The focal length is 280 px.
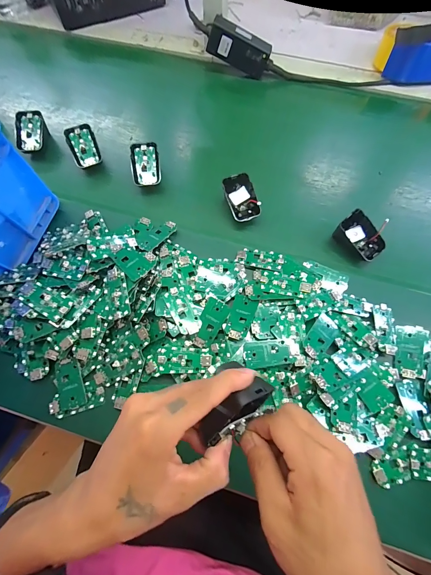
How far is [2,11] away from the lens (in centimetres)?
63.5

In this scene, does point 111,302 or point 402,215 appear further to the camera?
point 402,215

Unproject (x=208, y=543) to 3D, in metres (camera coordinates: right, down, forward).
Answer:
(-0.010, 0.382, 0.425)

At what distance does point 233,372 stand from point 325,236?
0.306m

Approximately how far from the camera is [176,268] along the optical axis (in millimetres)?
384

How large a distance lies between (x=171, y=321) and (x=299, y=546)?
243 mm

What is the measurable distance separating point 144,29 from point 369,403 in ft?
2.740

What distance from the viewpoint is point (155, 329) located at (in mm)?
360

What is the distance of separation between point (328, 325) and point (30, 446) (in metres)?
0.746

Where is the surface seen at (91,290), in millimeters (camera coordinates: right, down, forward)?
(-156, 4, 357)

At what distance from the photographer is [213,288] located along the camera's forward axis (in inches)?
14.80

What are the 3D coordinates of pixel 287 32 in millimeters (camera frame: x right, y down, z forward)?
(162, -577, 642)

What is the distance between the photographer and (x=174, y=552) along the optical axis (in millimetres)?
347

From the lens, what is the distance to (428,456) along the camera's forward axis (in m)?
0.318

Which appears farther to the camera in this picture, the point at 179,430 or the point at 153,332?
the point at 153,332

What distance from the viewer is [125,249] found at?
376 millimetres

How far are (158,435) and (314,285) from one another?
28.1 cm

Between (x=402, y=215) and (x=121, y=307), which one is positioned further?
(x=402, y=215)

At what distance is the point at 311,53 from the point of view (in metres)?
0.634

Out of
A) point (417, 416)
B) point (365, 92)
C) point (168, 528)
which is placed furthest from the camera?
point (365, 92)

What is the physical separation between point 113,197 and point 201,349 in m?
0.293

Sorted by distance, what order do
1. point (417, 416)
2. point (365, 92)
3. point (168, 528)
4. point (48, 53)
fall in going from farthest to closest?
point (48, 53)
point (365, 92)
point (168, 528)
point (417, 416)

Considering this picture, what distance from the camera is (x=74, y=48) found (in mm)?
635
